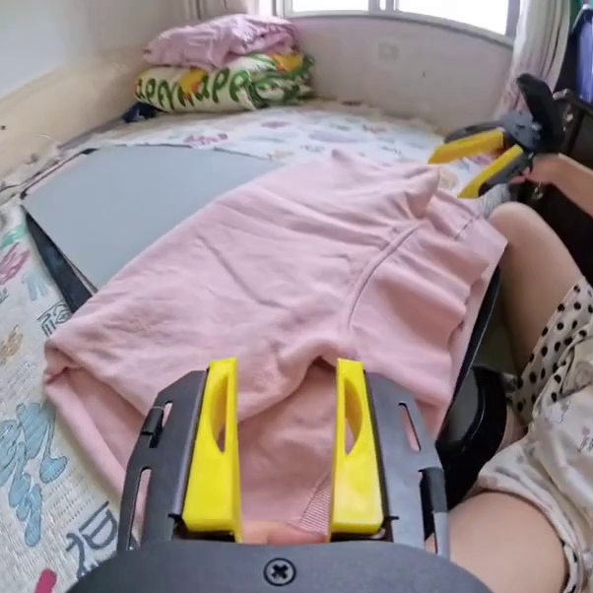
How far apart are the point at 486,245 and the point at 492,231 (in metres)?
0.12

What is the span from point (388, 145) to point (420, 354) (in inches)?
47.77

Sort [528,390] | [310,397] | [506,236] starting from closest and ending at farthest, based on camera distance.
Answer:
[310,397]
[528,390]
[506,236]

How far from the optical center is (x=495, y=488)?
381 millimetres

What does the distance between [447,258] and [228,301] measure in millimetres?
464

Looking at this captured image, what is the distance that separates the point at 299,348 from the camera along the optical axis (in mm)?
384

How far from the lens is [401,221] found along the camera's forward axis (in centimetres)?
64.6

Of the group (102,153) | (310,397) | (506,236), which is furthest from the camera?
(102,153)

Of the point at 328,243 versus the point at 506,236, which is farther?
the point at 506,236

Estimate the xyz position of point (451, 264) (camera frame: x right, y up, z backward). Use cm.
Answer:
(33.0, 8.0, -54.7)

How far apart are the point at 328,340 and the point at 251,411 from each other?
0.493ft

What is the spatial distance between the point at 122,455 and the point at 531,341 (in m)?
0.98

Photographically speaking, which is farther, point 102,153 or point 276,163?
point 102,153

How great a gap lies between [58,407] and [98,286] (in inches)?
10.55

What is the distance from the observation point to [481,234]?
0.65 m

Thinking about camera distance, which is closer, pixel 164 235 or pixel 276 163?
pixel 164 235

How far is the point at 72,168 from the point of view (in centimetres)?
136.0

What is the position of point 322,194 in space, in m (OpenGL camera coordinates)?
(0.069, 0.271, -0.721)

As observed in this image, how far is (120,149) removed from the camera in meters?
1.42

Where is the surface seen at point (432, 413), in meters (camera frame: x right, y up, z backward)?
(0.195, -0.155, -0.338)

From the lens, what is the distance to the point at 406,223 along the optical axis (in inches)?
25.19

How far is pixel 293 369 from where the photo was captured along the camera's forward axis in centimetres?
35.6

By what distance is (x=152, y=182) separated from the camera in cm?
85.2
